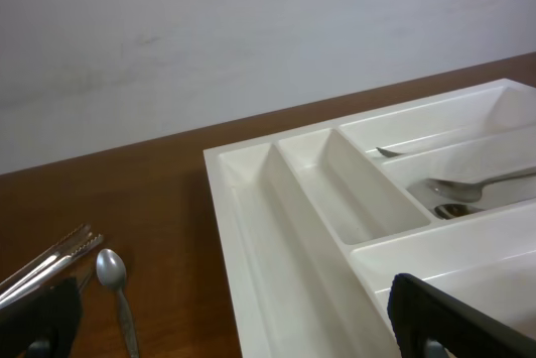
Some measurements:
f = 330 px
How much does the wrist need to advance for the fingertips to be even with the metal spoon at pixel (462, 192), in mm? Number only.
235
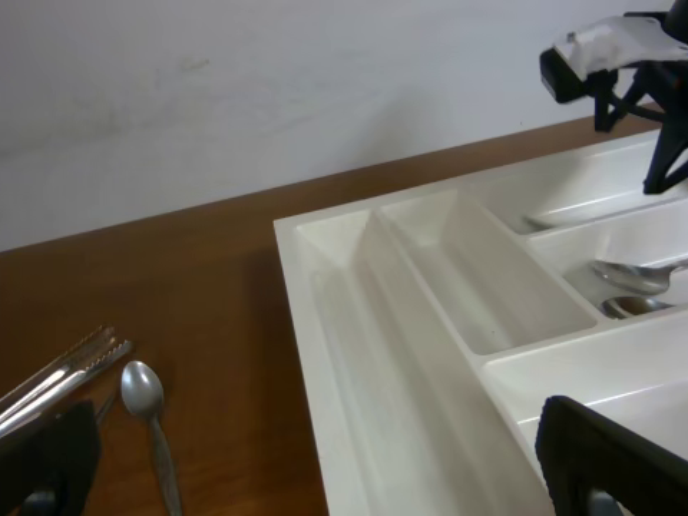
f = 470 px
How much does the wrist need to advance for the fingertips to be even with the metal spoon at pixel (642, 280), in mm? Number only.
233
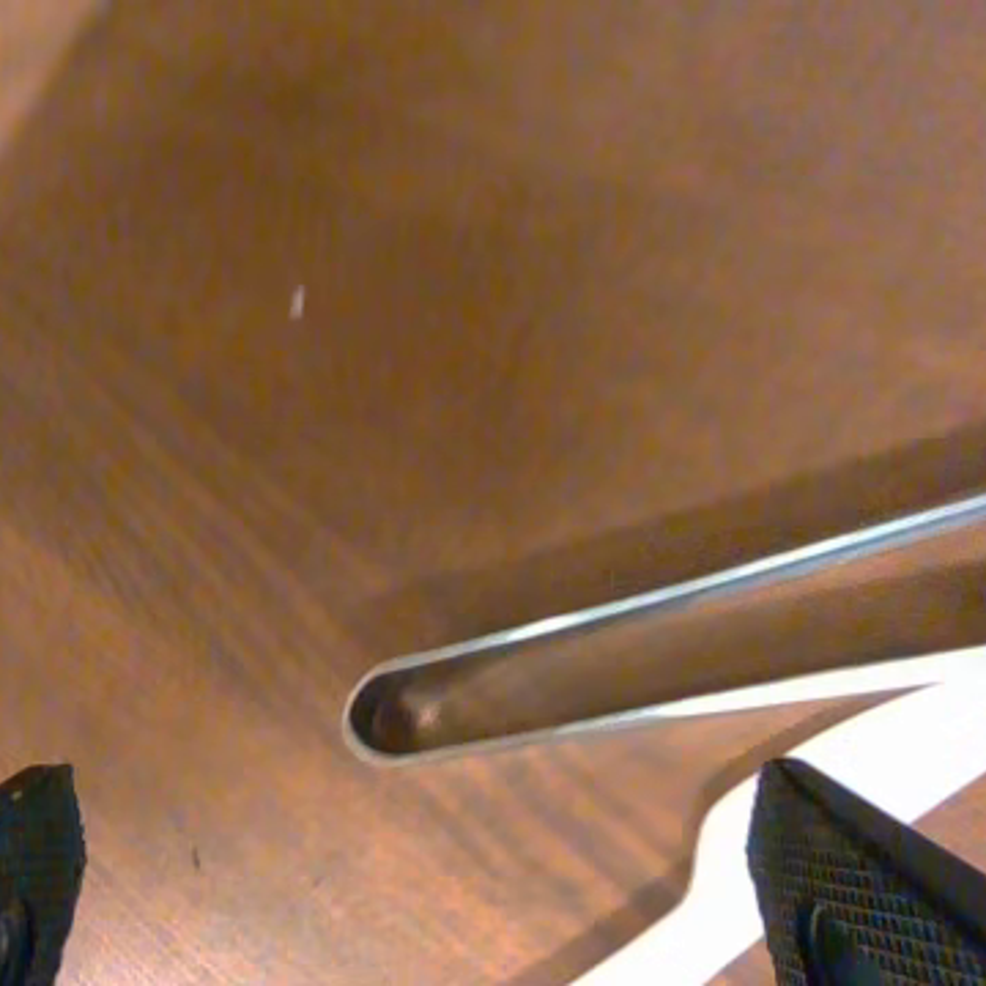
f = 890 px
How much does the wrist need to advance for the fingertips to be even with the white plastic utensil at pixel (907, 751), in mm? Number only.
62
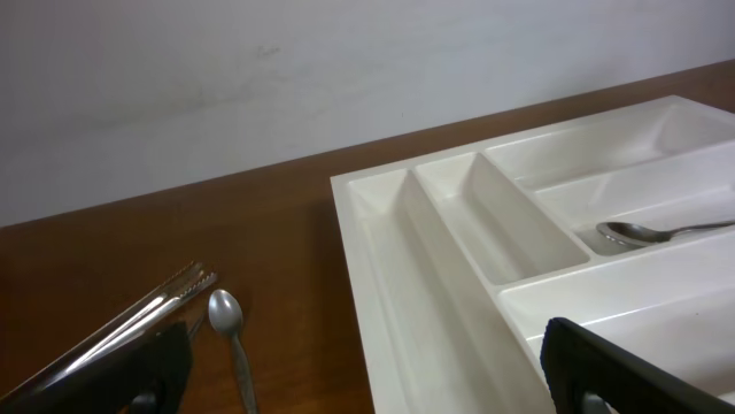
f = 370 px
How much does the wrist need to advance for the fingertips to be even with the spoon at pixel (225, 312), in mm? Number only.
178
